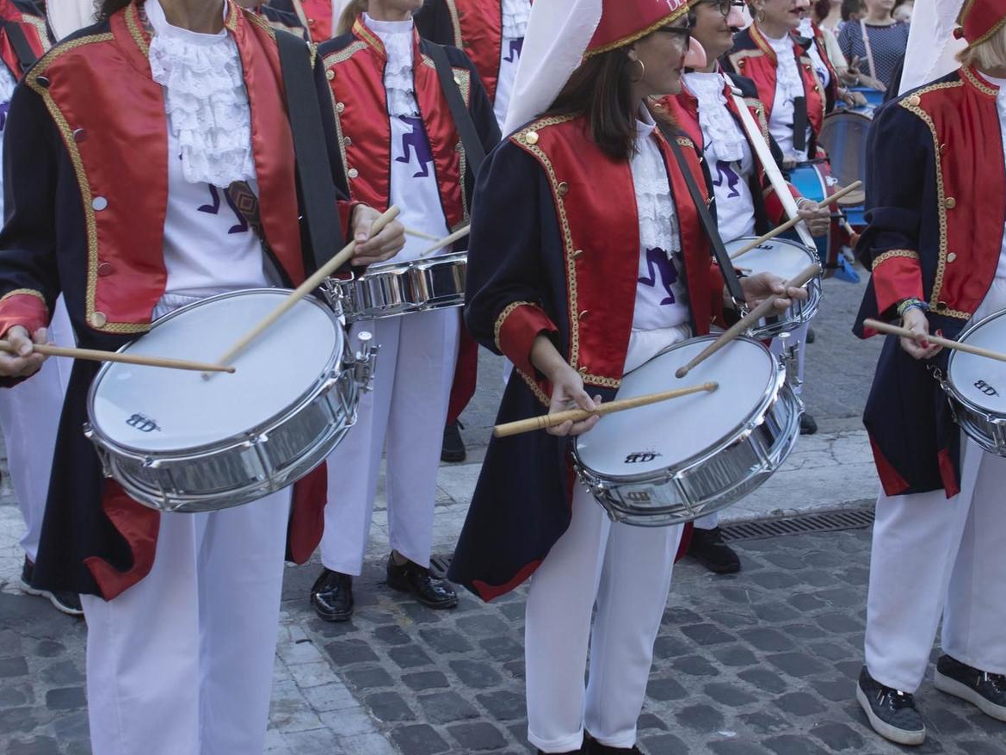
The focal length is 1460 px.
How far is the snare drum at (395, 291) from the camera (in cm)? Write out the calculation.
Edge pixels: (338, 298), (465, 277)
Physical size ≈ 40.5 cm
Size in the image = √((465 − 338)² + (298 − 277)²) = 129 px
Depth = focal length × physical size ÷ size in the image = 1460 × 40.5 ÷ 129 = 458.4 cm
